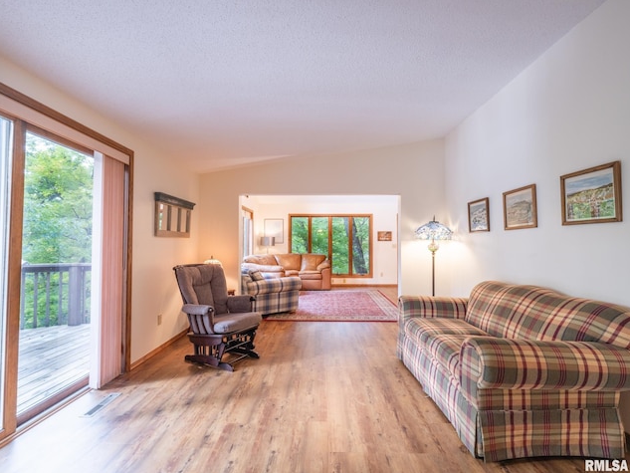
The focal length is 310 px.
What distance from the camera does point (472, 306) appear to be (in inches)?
113

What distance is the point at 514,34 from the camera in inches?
80.4

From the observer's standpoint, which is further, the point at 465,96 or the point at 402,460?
the point at 465,96

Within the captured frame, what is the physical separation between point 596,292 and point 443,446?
1364 mm

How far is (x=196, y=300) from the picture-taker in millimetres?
3160

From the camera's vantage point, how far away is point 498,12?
5.87ft

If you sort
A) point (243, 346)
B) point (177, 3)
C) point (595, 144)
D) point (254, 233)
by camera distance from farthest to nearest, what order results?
point (254, 233) > point (243, 346) > point (595, 144) > point (177, 3)

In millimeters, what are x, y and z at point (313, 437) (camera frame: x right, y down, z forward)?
(-13, 1231, 1886)

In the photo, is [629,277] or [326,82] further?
[326,82]

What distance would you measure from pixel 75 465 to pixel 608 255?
327 cm

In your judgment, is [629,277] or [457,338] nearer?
[629,277]

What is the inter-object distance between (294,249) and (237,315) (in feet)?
17.9

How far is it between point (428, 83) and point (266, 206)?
6529 millimetres

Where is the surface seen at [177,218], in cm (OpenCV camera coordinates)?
(-172, -23, 386)

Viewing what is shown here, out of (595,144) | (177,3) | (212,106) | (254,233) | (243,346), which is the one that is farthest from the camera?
(254,233)

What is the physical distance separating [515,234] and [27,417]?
3.99 m

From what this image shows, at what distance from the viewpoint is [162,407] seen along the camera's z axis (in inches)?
87.7

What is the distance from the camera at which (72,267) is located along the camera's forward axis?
2419 millimetres

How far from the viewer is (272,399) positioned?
234 cm

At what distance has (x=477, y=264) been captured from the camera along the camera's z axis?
348 cm

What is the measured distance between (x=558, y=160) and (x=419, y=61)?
4.14 ft

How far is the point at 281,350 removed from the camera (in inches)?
136

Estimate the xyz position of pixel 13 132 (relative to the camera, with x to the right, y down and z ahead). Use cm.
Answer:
(-183, -63, 187)
